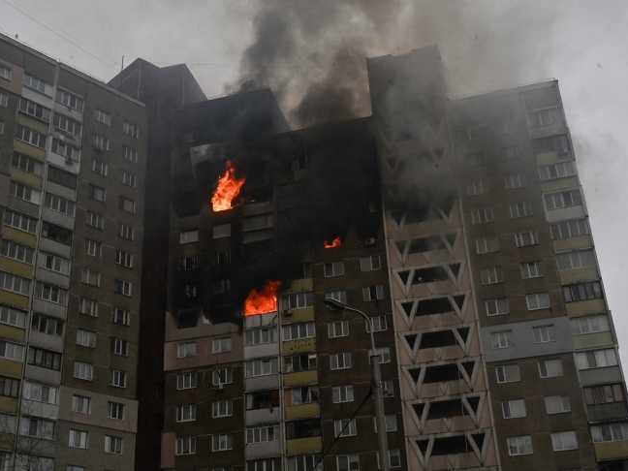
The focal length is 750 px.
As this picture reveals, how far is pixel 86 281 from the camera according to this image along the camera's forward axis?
75270 millimetres

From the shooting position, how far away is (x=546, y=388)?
64.8 m

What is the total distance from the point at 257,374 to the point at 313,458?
9.89m

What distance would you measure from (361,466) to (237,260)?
24.5m

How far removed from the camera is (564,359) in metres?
65.4

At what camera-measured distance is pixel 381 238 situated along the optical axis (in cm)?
7413

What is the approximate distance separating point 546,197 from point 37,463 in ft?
170

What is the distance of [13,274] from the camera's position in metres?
69.4

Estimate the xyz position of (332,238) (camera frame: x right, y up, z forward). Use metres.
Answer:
(1.90, -0.34, 75.86)

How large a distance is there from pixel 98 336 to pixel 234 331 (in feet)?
43.4

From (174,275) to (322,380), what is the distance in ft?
65.8

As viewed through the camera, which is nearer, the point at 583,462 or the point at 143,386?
the point at 583,462

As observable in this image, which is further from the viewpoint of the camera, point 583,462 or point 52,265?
point 52,265

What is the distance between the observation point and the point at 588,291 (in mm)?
67779

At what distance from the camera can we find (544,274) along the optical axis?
226ft

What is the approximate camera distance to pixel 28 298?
69.9 meters

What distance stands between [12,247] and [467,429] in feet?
146

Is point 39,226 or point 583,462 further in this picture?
point 39,226

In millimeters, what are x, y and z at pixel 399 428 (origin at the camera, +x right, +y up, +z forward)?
(7576, -17074, 66497)

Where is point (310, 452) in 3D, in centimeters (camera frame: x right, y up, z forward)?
(-31, -1967, 6844)

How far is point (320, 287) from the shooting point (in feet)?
244
